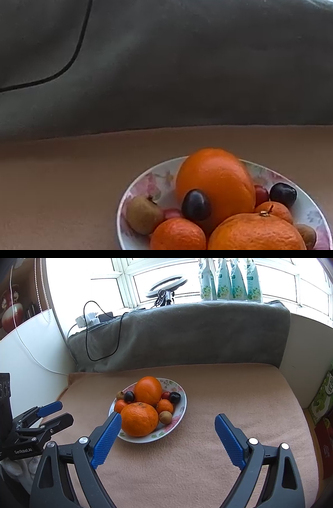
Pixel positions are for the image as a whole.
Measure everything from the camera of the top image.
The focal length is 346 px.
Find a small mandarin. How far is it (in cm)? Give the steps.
Pixel: (178, 246)
Endpoints: (149, 247), (206, 247)
Span in the image = 206 − 149 = 57 px
Real span ≈ 4.0 cm
Depth = focal length × real span / span in the image = 346 × 4.0 / 57 = 24.3 cm
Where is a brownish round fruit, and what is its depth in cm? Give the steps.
Pixel: (144, 213)
Endpoints: (129, 227), (153, 202)
Span in the image = √((153 − 129)² + (227 − 202)²) = 35 px
Real span ≈ 2.7 cm
Depth = focal length × real span / span in the image = 346 × 2.7 / 35 = 26.7 cm
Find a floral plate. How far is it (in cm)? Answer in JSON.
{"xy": [318, 220], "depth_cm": 28.9}
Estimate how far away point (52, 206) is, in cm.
30.1
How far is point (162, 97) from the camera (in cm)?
36.6
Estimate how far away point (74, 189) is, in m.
0.323
